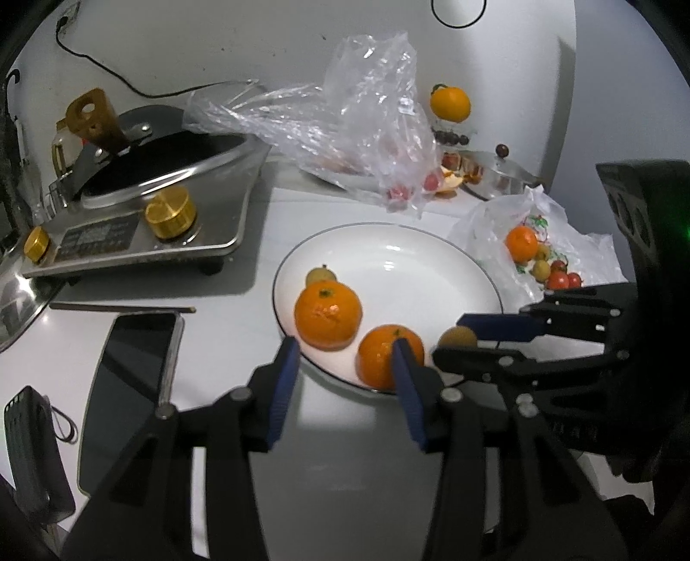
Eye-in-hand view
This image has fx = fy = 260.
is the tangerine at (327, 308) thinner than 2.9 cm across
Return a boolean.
False
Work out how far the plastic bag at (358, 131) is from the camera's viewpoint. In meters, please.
Approx. 0.312 m
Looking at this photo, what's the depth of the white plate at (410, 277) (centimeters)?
Approx. 23.8 cm
